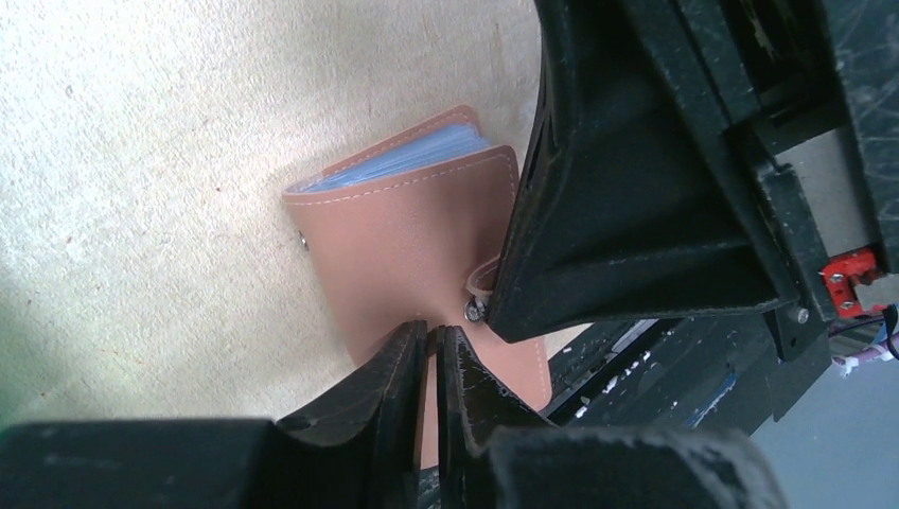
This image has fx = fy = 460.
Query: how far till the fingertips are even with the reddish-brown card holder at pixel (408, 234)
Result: ~0.6 in
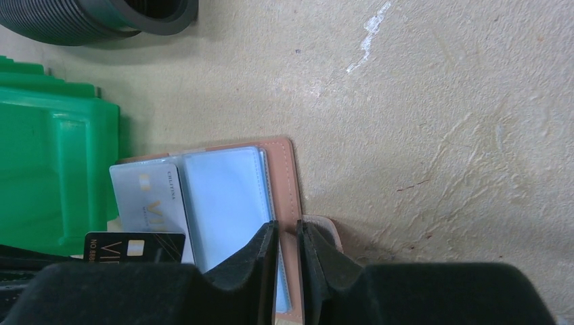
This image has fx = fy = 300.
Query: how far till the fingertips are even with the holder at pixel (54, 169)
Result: ~2.5 in
